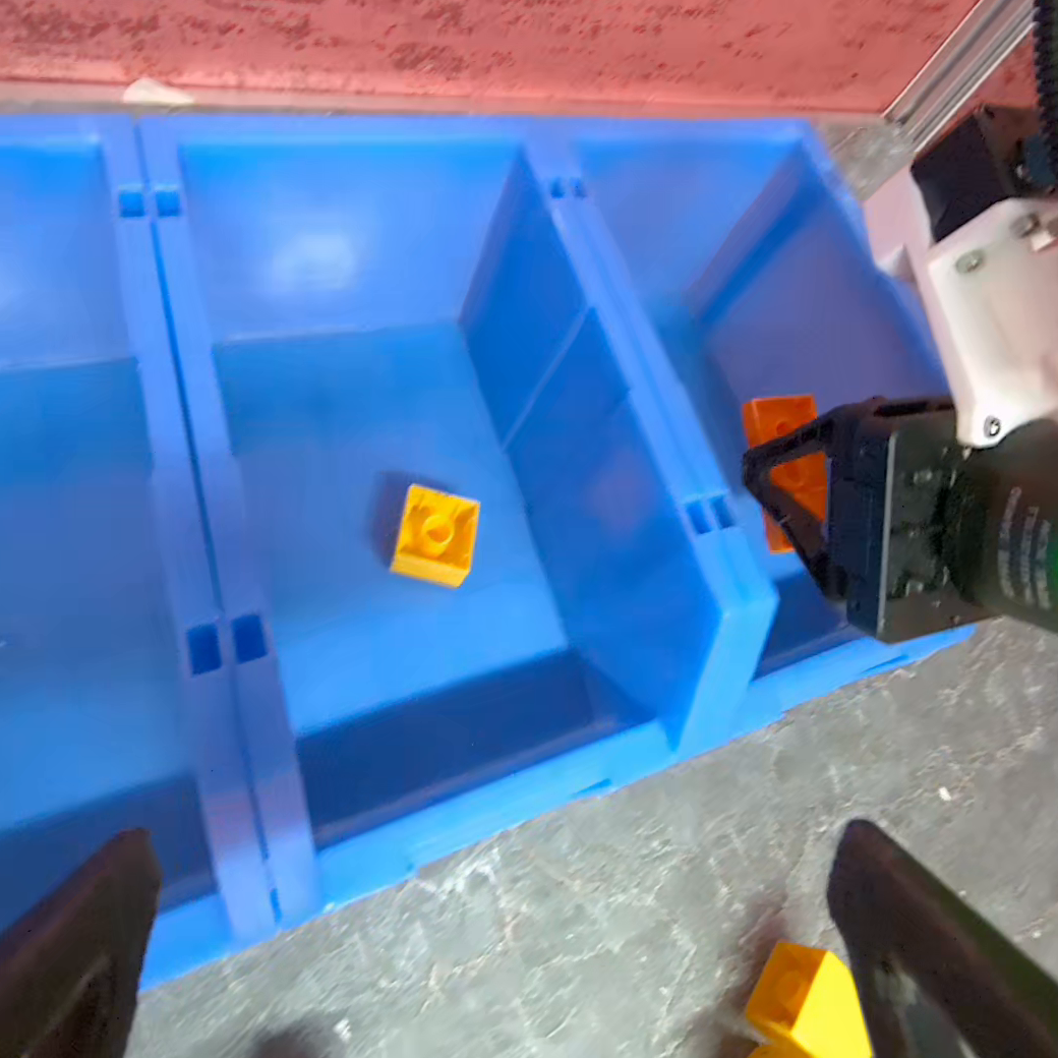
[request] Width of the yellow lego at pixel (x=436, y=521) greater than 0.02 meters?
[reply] yes
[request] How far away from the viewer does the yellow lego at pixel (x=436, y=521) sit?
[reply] I'd estimate 29.5 centimeters.
